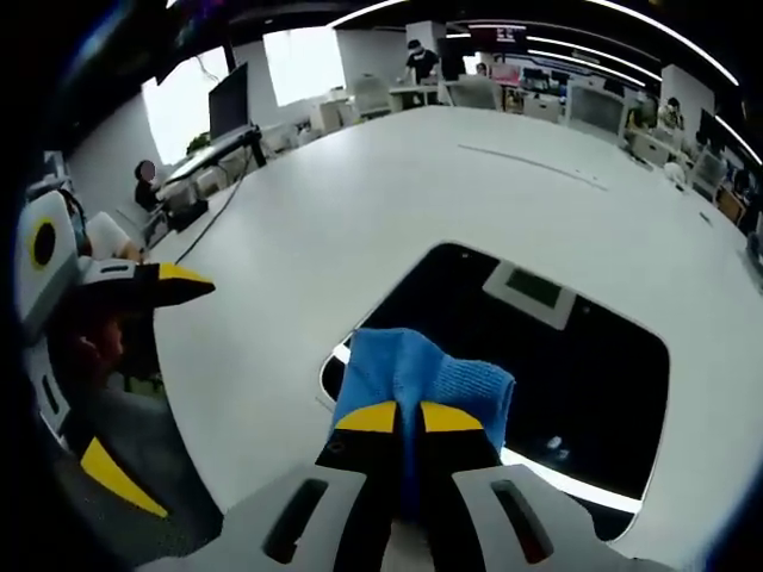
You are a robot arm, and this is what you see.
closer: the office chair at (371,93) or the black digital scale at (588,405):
black digital scale
